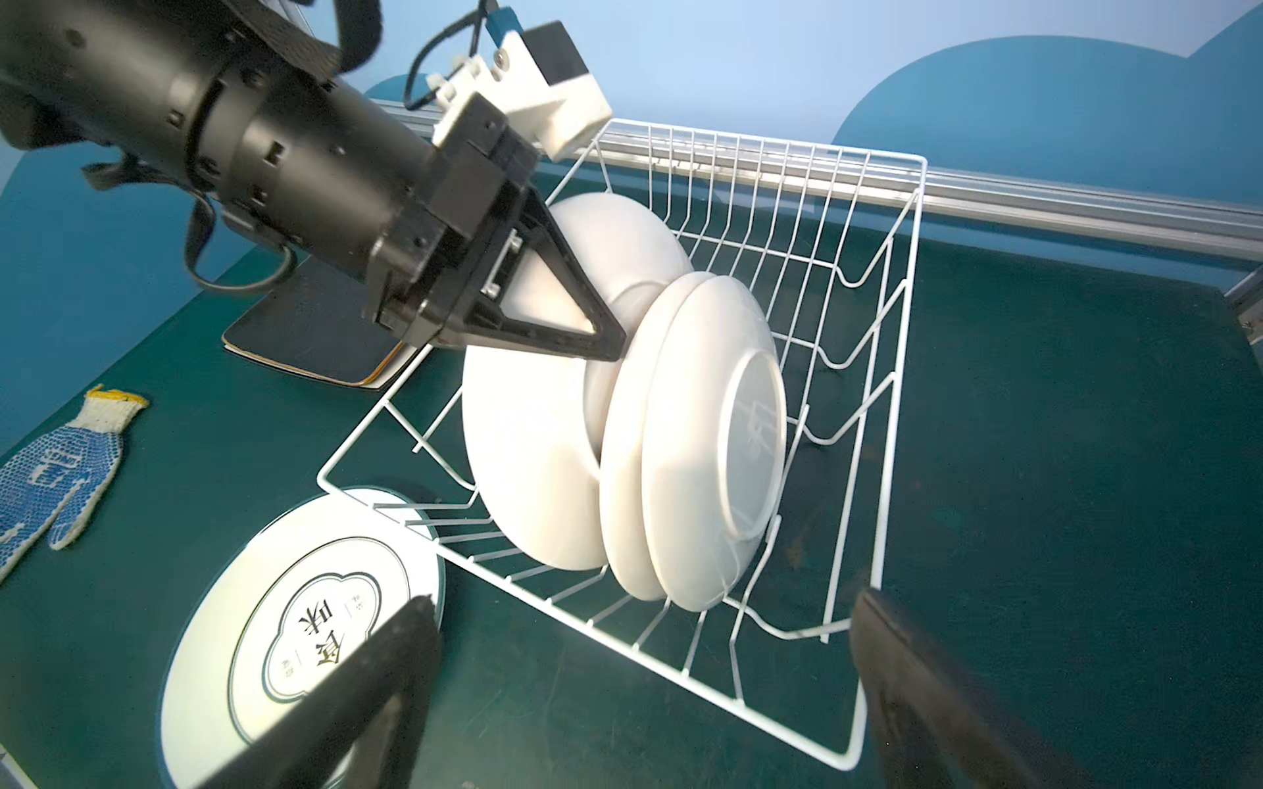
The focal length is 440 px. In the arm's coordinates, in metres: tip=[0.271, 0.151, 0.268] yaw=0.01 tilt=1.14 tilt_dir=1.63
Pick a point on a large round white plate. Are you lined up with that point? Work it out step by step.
Large round white plate: pixel (326, 573)
Going straight down, the gripper lands at: (669, 693)
Error right in the image ≈ -0.274 m
Error up in the image ≈ 0.077 m
Image right, in the arm's axes = (cos(yaw), sin(yaw)) = (cos(0.01), sin(0.01)) = (1.000, 0.010)
Image up, in the arm's axes = (-sin(yaw), cos(yaw)) = (-0.010, 1.000)
Move = error right * image right + error up * image up = -0.274 * (1.000, 0.010) + 0.077 * (-0.010, 1.000) = (-0.275, 0.074) m
New position = tip + move = (0.271, 0.151) + (-0.275, 0.074) = (-0.004, 0.225) m
Length of the move = sqrt((-0.275)^2 + 0.074^2) = 0.285 m
Lined up (within 0.02 m)? 0.285 >= 0.02, so no
